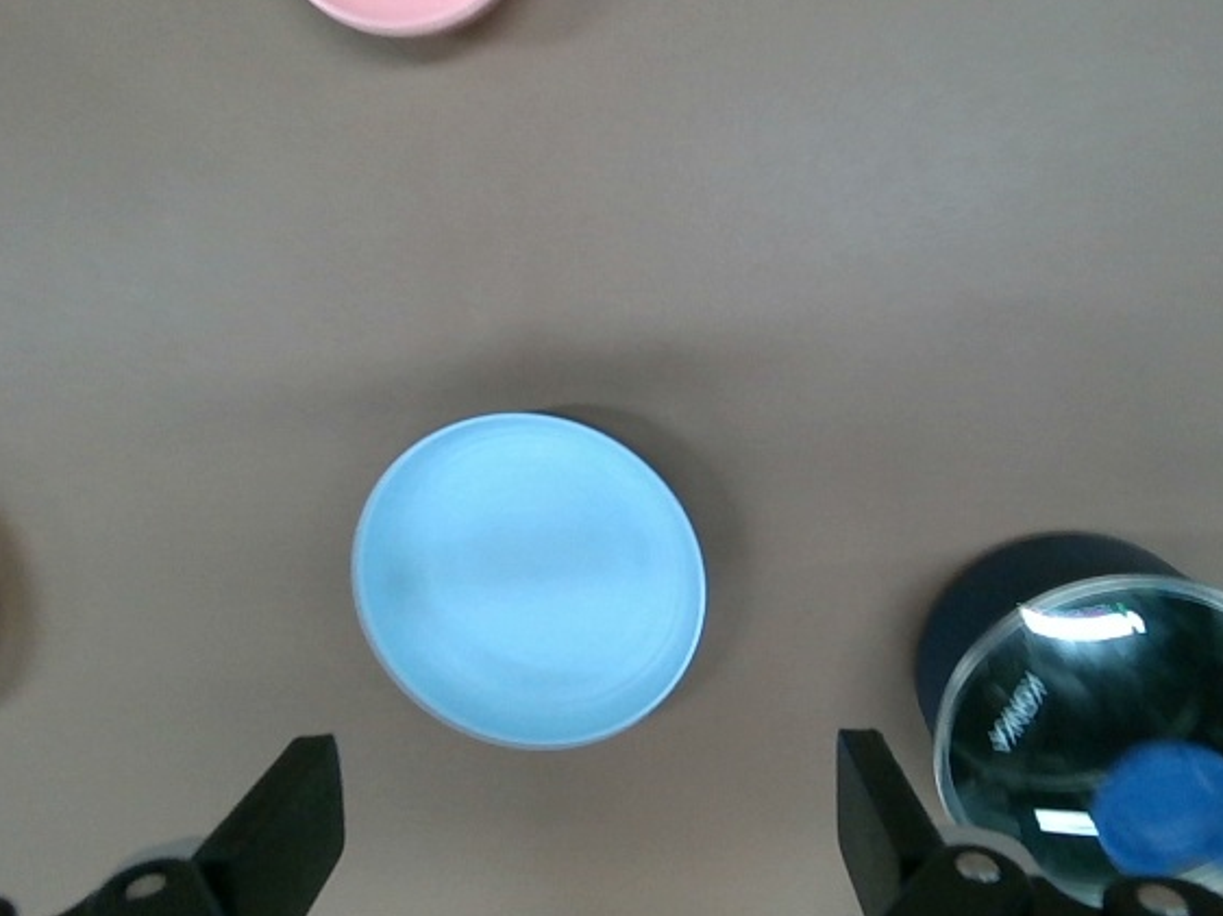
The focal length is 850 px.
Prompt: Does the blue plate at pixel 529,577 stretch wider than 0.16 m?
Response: yes

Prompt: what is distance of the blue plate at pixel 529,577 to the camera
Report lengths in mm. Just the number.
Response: 491

